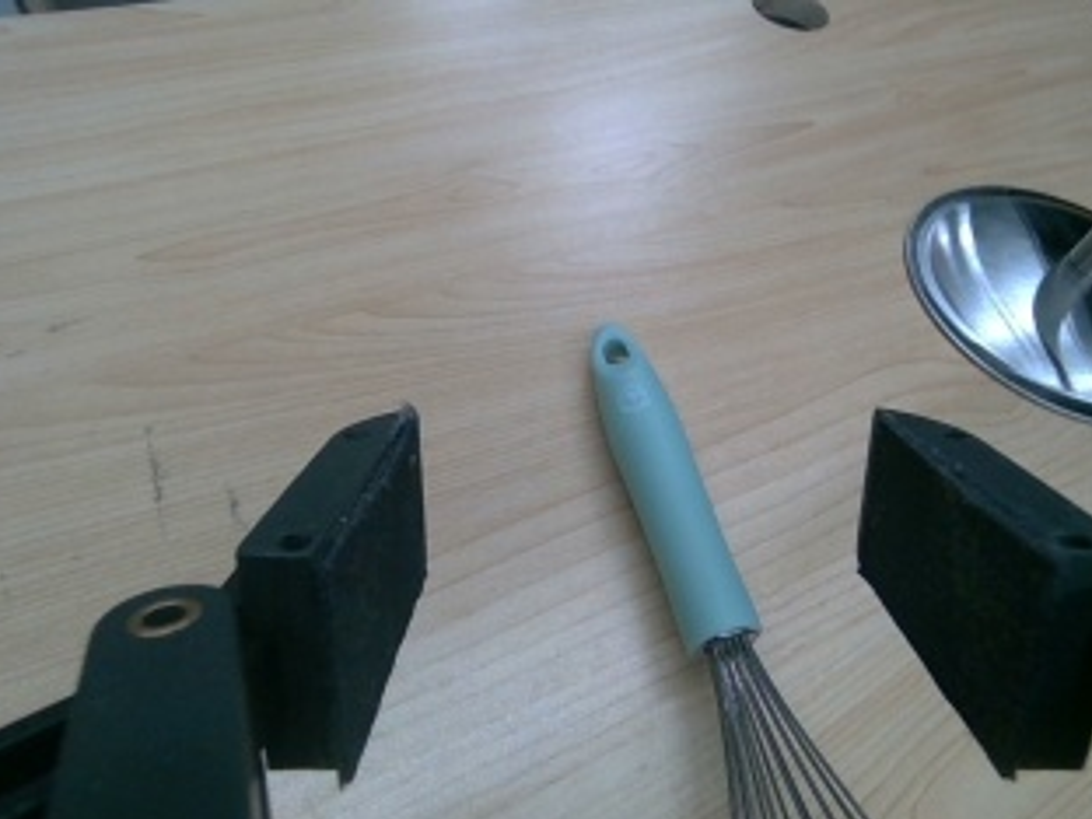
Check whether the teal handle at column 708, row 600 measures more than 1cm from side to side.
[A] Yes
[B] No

A

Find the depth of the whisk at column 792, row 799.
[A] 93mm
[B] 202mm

B

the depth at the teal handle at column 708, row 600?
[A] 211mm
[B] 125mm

A

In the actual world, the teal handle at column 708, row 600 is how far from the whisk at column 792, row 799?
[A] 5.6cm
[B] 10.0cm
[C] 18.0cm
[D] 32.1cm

A

